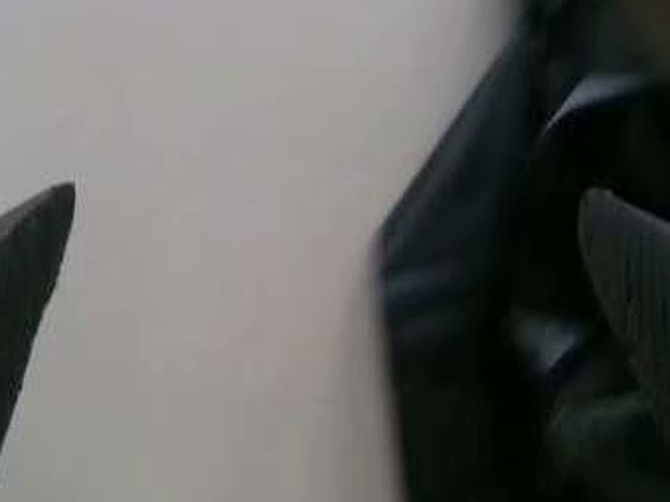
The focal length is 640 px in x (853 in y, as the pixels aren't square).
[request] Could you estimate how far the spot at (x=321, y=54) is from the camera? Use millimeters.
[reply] The camera is 424 mm from the spot at (x=321, y=54).
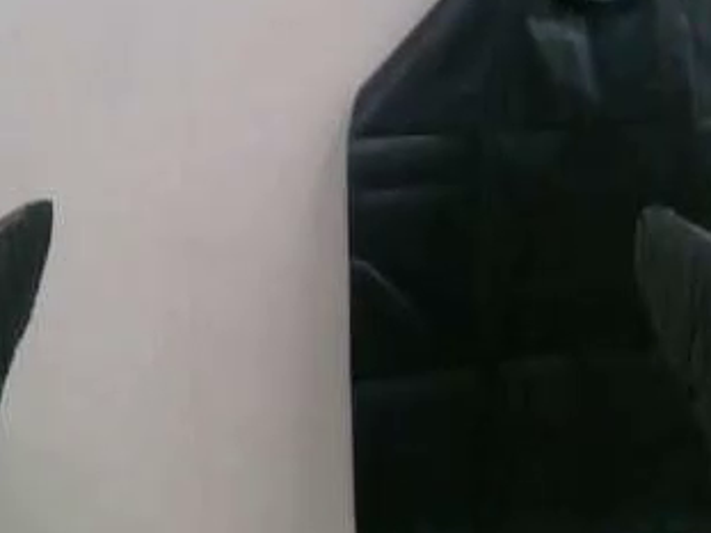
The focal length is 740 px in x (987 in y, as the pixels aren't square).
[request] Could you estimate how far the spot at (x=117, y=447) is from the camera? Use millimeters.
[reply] The camera is 513 mm from the spot at (x=117, y=447).
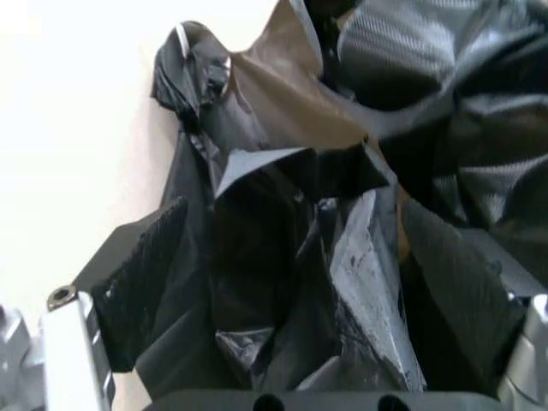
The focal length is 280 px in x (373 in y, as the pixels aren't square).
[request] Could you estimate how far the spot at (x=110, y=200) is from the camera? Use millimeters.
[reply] The camera is 238 mm from the spot at (x=110, y=200).
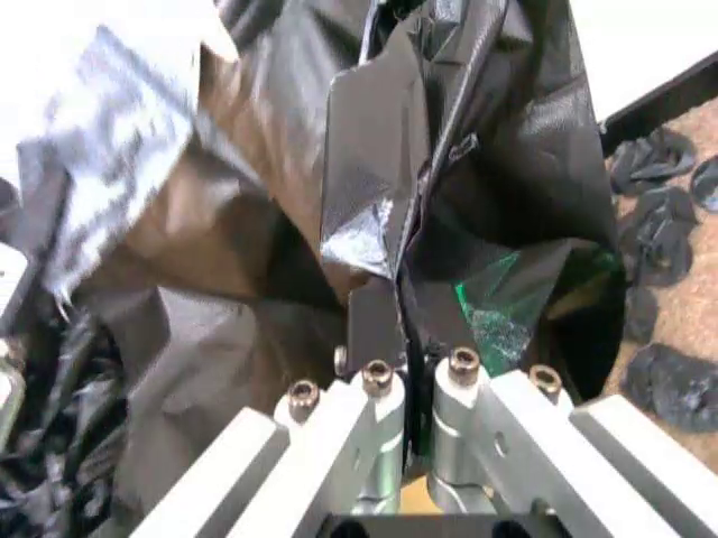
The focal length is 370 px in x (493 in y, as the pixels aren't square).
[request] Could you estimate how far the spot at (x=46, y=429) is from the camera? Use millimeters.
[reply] The camera is 567 mm from the spot at (x=46, y=429).
